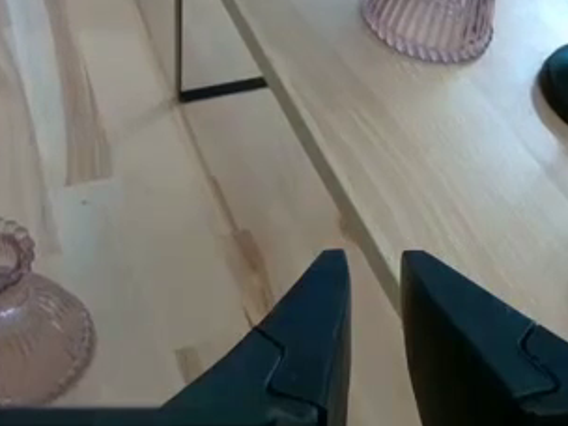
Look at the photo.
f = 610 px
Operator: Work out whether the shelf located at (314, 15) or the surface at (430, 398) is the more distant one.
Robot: the shelf located at (314, 15)
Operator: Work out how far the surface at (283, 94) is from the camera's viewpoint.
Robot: 26.5 cm
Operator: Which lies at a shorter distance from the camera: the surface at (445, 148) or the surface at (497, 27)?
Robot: the surface at (445, 148)
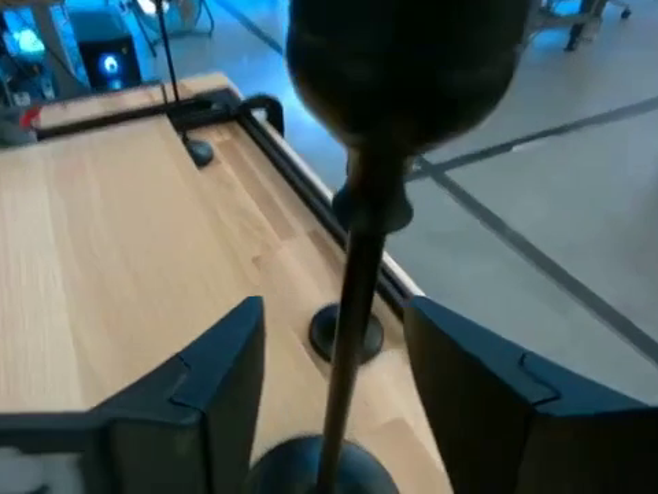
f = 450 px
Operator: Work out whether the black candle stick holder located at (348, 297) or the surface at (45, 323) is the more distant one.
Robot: the surface at (45, 323)
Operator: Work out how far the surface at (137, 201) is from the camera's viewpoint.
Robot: 31.3 cm
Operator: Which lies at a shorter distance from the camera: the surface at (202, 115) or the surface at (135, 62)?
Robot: the surface at (202, 115)
